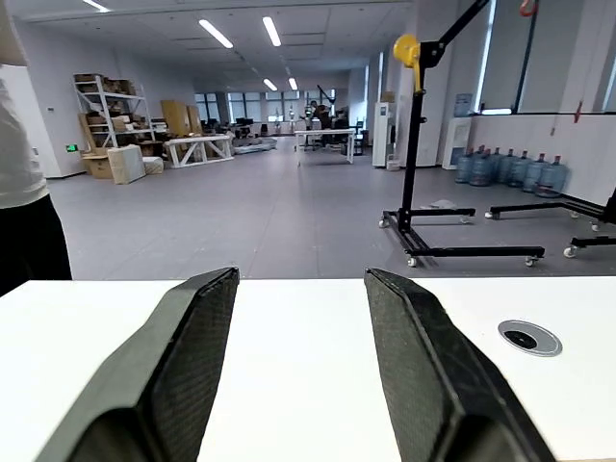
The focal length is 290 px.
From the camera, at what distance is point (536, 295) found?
343 millimetres

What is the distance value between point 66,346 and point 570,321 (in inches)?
20.35

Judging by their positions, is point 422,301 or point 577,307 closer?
point 422,301

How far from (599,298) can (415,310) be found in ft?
1.35

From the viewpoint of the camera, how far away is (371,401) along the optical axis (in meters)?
0.23

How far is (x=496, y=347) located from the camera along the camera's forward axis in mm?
276

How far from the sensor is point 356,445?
20.2cm

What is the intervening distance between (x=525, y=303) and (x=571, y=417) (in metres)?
0.14

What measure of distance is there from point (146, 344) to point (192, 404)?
0.69 inches

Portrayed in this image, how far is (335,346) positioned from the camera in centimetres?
28.2

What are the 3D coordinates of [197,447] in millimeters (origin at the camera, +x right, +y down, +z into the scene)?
(-25, 44, 67)

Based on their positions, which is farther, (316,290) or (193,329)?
(316,290)

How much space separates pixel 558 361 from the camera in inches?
10.24

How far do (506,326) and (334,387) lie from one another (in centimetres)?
19.5

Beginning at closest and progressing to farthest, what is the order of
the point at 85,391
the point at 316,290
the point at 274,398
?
the point at 85,391 < the point at 274,398 < the point at 316,290

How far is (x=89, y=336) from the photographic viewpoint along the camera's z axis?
308 mm

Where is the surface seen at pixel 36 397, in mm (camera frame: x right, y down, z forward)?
(-227, 122, 241)

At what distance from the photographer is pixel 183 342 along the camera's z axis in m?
0.06

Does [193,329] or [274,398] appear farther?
[274,398]

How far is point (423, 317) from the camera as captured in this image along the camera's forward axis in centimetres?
6.4

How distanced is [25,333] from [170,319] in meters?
0.38

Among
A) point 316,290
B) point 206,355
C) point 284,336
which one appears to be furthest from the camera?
point 316,290

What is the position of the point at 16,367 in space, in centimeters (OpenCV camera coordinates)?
(-27.4, 10.8, 27.1)
